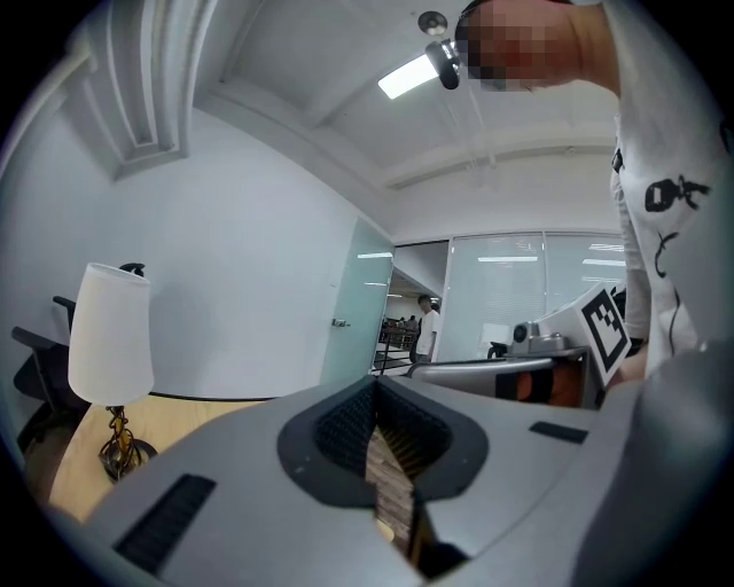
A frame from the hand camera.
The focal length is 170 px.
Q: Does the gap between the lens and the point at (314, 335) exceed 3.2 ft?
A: Yes.
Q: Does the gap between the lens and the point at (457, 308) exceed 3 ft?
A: Yes.
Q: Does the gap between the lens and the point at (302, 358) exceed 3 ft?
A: Yes.
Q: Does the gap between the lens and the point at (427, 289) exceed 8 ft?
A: Yes.
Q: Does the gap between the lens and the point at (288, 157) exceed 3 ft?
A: Yes.
